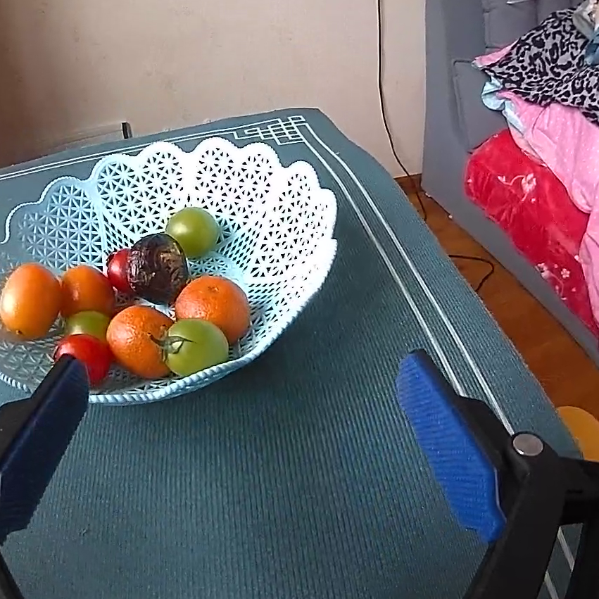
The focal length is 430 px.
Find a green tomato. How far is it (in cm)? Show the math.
Position in the image: (194, 343)
Edges: (164, 354), (224, 334)
Size in pixels = √((224 − 164)² + (354 − 334)²) = 63 px
True size ≈ 2.7 cm
Depth = focal length × true size ÷ size in pixels = 430 × 2.7 ÷ 63 = 18.4 cm
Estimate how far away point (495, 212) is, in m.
1.231
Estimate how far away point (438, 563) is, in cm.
11.9
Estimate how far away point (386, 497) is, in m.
0.149
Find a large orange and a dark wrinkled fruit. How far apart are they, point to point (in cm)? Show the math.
Large orange: at (213, 299), depth ≈ 20.9 cm
Dark wrinkled fruit: at (159, 267), depth ≈ 23.9 cm
Gap in the image plane ≈ 3.5 cm
Depth gap = 23.9 − 20.9 = 3.0 cm
Distance = √(gap in the image plane² + depth gap²) = √(3.5² + 3.0²) = 4.6 cm
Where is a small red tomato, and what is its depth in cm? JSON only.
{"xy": [89, 350], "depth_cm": 18.9}
